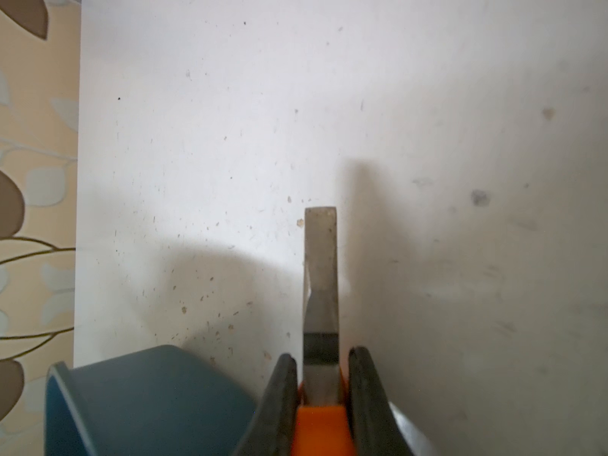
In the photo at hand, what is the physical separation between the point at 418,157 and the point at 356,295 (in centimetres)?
5.1

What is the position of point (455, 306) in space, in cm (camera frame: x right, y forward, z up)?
(4.6, 7.5, -2.2)

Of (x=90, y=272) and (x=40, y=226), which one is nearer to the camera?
(x=90, y=272)

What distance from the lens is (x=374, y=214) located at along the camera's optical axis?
0.300 feet

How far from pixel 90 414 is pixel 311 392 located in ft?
0.33

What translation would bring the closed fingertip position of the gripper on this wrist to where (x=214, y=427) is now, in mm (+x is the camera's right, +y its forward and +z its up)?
(-48, 18, -30)

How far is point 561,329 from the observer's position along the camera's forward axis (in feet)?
0.20

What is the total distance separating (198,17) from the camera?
0.545ft

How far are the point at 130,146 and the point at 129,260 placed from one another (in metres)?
0.10

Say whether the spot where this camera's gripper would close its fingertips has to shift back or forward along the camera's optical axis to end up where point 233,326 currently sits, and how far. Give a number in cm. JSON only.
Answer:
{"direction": "forward", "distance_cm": 5.1}

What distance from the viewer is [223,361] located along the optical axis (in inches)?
6.03

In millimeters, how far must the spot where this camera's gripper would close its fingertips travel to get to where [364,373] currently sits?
21

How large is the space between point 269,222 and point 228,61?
0.09 meters

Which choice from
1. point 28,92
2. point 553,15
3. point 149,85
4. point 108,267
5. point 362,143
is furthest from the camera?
point 28,92

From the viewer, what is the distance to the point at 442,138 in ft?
0.25

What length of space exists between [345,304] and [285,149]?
0.07 meters

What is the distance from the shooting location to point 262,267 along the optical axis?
130 millimetres

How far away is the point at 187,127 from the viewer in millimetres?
175

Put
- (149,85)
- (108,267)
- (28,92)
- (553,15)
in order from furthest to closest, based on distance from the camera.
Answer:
(28,92) > (108,267) > (149,85) > (553,15)

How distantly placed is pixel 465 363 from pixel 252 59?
6.01 inches

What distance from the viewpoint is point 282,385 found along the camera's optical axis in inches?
2.93

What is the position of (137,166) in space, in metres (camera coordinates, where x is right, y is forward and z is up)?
(-0.144, 0.231, 0.050)

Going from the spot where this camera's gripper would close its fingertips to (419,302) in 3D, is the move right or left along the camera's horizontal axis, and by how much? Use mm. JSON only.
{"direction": "right", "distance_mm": 28}

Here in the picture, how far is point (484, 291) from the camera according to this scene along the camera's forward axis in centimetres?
7.1

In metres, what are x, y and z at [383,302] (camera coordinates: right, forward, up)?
(0.029, 0.090, -0.025)

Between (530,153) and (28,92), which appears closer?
(530,153)

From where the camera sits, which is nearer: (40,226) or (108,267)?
(108,267)
